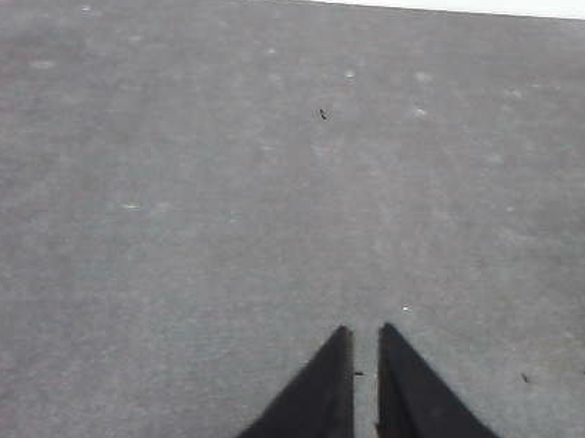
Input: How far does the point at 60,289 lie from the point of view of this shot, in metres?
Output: 0.309
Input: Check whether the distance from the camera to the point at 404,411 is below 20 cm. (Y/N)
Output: Y
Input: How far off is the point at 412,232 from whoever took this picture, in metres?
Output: 0.356
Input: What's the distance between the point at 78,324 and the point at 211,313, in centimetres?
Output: 5.5
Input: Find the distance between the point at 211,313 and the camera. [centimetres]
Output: 29.9
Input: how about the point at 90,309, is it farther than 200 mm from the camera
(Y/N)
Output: Y
